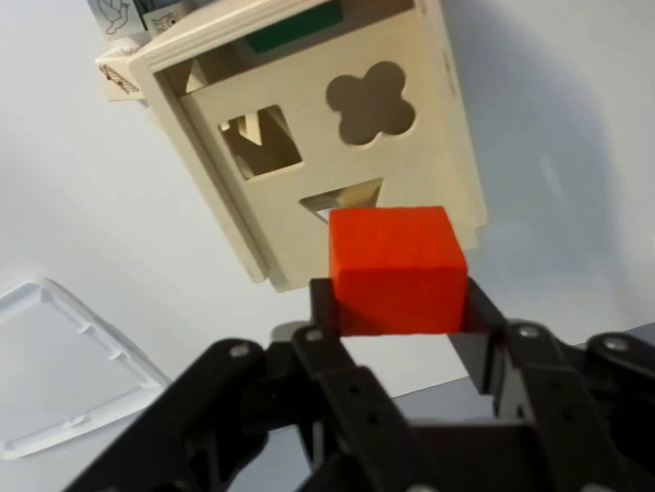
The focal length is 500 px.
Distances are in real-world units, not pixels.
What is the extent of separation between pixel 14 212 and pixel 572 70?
1.587 feet

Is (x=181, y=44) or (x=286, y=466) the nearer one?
(x=181, y=44)

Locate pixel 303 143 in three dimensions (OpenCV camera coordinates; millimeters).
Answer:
(-13, -53, 257)

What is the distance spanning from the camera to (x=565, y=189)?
0.41 metres

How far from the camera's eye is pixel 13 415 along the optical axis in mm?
653

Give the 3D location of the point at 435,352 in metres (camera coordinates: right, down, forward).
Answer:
(0.112, 0.111, 0.527)

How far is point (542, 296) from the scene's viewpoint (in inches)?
18.74

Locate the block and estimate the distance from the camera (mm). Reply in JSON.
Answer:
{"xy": [397, 266], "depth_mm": 151}

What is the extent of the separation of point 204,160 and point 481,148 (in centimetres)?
22.9

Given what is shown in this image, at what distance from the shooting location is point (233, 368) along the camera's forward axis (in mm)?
110

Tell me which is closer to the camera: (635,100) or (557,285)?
(635,100)

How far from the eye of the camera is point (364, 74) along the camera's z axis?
0.23m

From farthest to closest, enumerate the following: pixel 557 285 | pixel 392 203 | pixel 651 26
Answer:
1. pixel 557 285
2. pixel 651 26
3. pixel 392 203

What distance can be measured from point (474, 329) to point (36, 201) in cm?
43.9

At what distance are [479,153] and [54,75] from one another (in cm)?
33.4

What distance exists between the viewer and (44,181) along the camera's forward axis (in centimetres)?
43.7

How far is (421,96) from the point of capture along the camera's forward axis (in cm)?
23.6

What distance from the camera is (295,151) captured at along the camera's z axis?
0.895 ft
